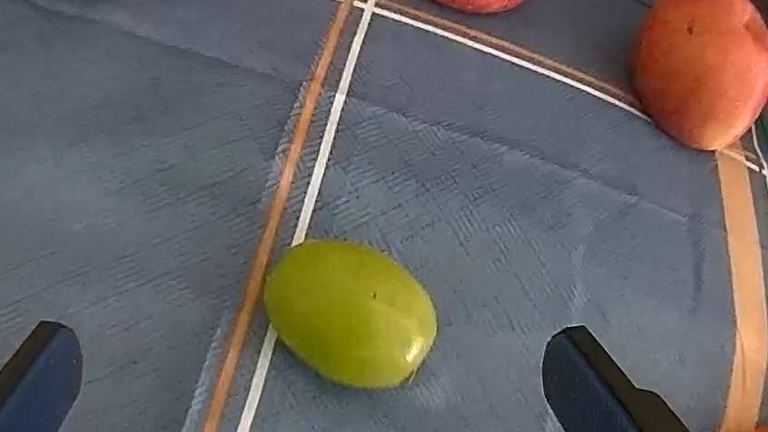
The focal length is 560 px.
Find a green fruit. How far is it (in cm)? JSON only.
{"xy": [350, 312], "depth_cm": 14.1}
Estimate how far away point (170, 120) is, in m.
0.189
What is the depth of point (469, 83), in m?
0.214
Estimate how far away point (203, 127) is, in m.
0.190
